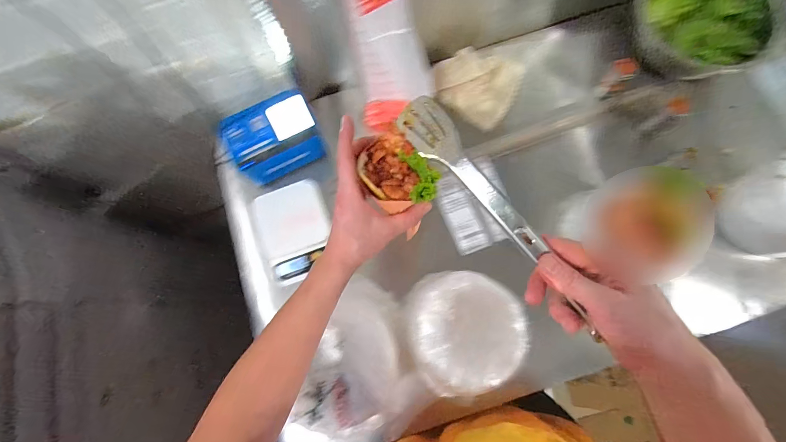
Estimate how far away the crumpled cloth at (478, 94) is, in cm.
71.3
